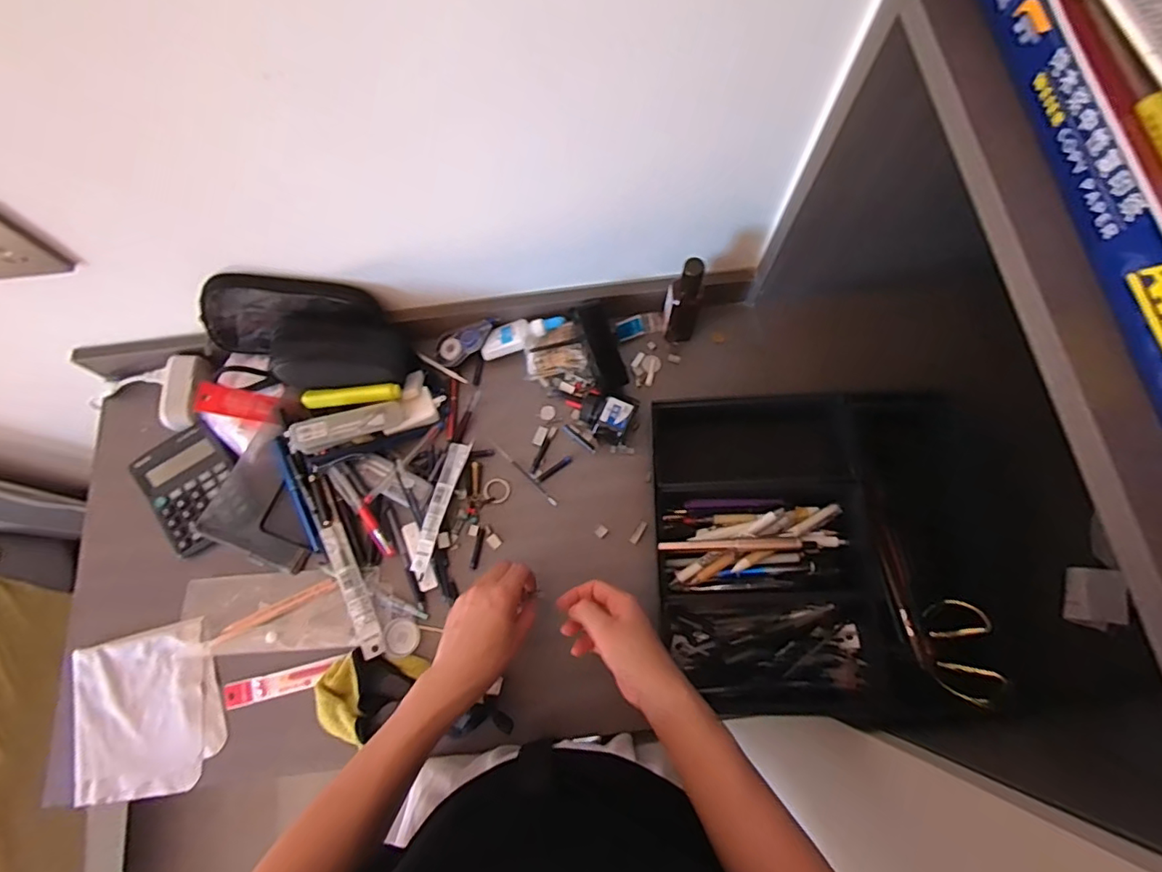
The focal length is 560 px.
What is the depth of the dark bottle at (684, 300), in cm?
65.0
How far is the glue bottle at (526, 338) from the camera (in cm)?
69.5
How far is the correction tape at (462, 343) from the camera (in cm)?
69.2
